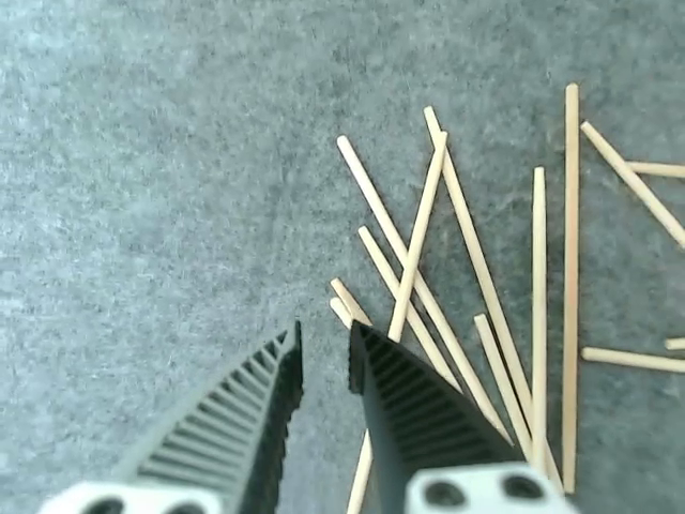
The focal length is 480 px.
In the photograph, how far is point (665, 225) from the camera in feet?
0.76

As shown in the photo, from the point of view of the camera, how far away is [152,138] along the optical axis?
0.24 metres

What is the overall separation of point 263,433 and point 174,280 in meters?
0.16

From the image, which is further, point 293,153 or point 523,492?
point 293,153

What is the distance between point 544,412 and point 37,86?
29.8cm

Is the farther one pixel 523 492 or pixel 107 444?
pixel 107 444

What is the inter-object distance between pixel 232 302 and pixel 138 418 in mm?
71

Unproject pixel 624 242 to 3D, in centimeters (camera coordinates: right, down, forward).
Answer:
(13.7, -0.7, 23.4)

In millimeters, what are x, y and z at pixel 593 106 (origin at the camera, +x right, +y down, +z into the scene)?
(126, -75, 241)

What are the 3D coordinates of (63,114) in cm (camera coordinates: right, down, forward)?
(-14.2, -7.4, 24.8)

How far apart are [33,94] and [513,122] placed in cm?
24.5

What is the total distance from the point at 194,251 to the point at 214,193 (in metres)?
0.03

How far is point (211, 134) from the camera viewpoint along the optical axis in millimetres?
244

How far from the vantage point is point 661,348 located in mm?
229

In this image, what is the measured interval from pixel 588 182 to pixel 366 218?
11.0 cm

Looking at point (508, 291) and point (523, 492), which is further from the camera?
point (508, 291)

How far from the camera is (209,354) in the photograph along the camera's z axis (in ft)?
0.77

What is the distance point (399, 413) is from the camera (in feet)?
0.31

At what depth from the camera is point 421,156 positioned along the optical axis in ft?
0.79

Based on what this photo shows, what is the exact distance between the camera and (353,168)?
0.24 meters

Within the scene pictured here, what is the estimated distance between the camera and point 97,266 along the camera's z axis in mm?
240
